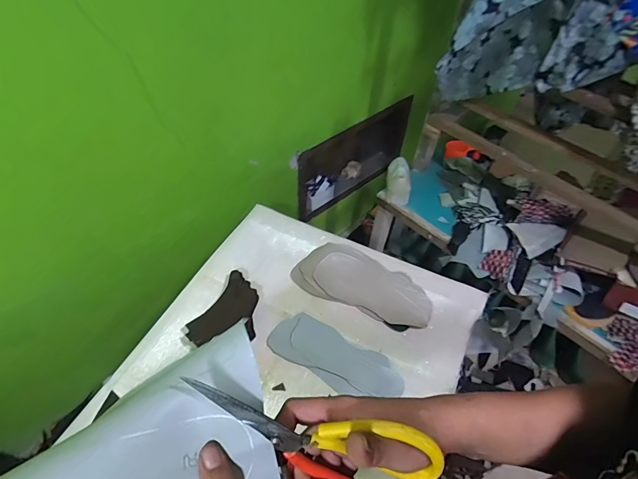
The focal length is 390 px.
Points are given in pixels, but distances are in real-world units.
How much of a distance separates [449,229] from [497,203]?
166 mm

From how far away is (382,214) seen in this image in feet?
4.170

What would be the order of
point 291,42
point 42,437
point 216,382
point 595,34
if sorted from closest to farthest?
point 216,382
point 595,34
point 291,42
point 42,437

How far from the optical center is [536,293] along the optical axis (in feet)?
3.294

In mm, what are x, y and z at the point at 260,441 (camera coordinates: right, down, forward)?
(-44, 151, 297)

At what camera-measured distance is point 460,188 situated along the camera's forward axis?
1.200m

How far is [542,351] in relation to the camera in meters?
1.222

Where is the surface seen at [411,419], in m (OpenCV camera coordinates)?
(0.075, 0.146, 0.319)

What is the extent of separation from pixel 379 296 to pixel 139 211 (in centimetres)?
72.3

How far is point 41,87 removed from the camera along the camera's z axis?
0.808m

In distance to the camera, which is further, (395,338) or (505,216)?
(505,216)

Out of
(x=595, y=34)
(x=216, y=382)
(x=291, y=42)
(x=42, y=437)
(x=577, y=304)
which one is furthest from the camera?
(x=42, y=437)

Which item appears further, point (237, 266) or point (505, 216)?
point (505, 216)

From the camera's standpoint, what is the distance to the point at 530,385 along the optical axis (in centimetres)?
143.1

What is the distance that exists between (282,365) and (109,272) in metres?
0.674

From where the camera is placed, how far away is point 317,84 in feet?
4.155

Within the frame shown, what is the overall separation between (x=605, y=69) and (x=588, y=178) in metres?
0.392

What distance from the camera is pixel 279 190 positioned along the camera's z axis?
139.1cm

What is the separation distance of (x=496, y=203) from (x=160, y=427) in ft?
3.631

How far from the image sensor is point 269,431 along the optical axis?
0.299 meters

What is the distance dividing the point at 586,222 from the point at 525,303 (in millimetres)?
312

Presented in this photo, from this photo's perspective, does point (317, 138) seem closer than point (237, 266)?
No

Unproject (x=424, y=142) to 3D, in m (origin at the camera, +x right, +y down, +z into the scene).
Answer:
(0.329, -0.302, 1.216)
